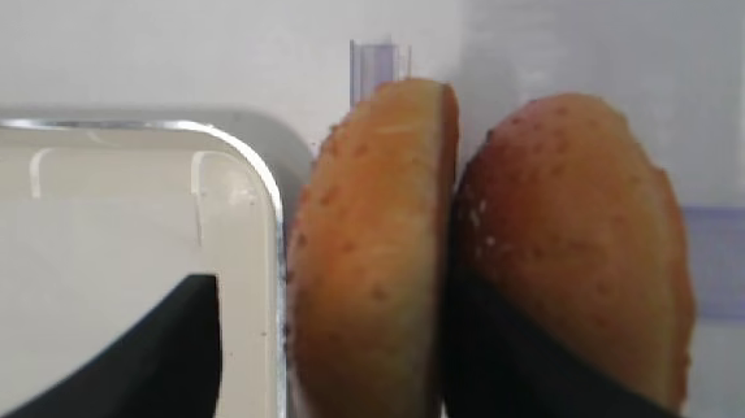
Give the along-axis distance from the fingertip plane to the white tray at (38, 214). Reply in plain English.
9.8 centimeters ahead.

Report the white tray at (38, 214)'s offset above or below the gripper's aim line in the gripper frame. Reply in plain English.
You'd move 2.3 centimeters down.

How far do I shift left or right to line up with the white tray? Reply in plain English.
My estimate is 10.1 centimeters left.

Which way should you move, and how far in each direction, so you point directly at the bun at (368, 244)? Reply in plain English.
Slide 0.6 centimeters right and 2.3 centimeters up.

